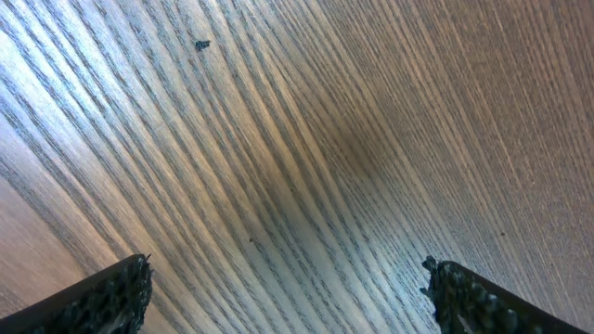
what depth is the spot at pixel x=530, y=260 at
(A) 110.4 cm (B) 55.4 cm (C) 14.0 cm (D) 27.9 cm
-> C
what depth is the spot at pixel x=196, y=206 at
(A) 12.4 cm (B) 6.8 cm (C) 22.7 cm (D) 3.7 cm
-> A
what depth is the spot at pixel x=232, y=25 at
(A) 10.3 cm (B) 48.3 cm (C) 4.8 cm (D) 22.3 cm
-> A
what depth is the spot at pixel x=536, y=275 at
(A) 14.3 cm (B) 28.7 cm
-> A
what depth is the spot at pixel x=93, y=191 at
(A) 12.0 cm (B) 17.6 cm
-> A
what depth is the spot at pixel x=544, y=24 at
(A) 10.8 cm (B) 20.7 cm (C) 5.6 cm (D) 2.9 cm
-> A
